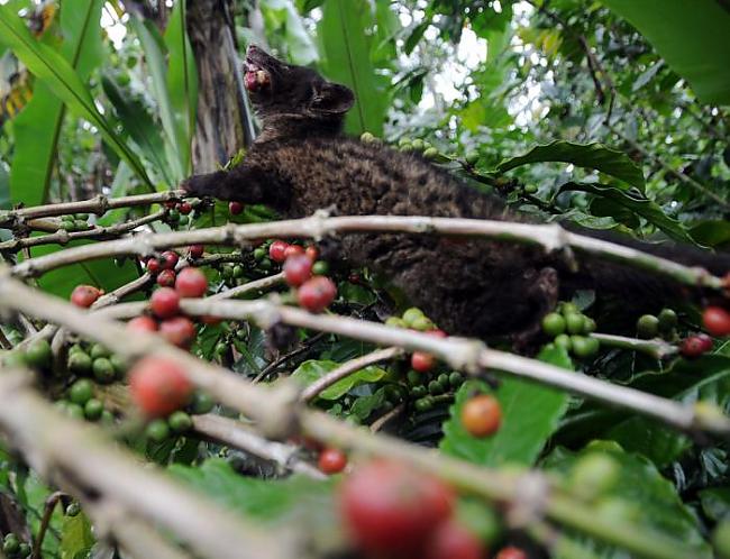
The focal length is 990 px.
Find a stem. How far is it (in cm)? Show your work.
Position in the image: (383, 226)
Edge pixels: (18, 265), (720, 282)
Size in the image = sqrt((720 - 18)^2 + (282 - 265)^2) = 702 px
Real size ≈ 27.8 cm
Depth = focal length * real size / size in the image = 990 * 27.8 / 702 = 39.2 cm
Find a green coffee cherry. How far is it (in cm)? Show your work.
Position in the image: (594, 475)
Edge pixels: (573, 489), (614, 460)
Size in the image = sqrt((614 - 573)^2 + (489 - 460)^2) = 50 px
Real size ≈ 1.4 cm
Depth = focal length * real size / size in the image = 990 * 1.4 / 50 = 27.7 cm
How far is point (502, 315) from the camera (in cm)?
52.4
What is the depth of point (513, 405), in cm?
38.6
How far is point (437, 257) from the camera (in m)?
0.575
